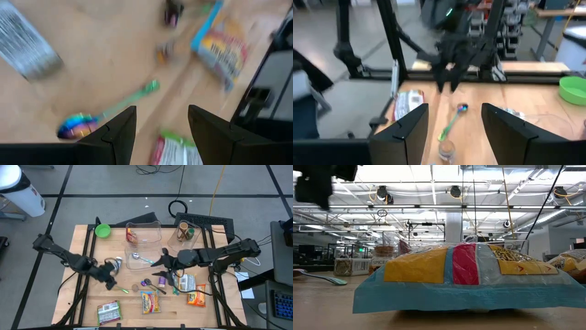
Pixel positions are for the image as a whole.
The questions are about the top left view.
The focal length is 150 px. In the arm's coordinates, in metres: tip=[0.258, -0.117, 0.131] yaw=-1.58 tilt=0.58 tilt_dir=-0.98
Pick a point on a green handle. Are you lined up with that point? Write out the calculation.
Green handle: pixel (106, 113)
Where the gripper would land: (111, 93)
Offset right in the picture ≈ -0.009 m
Offset up in the picture ≈ -0.031 m
Picture right, in the arm's axes = (cos(yaw), sin(yaw)) = (cos(-1.58), sin(-1.58)) = (-0.009, -1.000)
Picture up, in the arm's axes = (-sin(yaw), cos(yaw)) = (1.000, -0.009)
Move = offset right * picture right + offset up * picture up = -0.009 * (-0.009, -1.000) + (-0.031) * (1.000, -0.009) = (-0.031, 0.009) m
New position = tip + move = (0.258, -0.117) + (-0.031, 0.009) = (0.227, -0.108) m
Length of the move = sqrt((-0.031)^2 + 0.009^2) = 0.032 m
Lined up (within 0.02 m)? 0.032 >= 0.02, so no
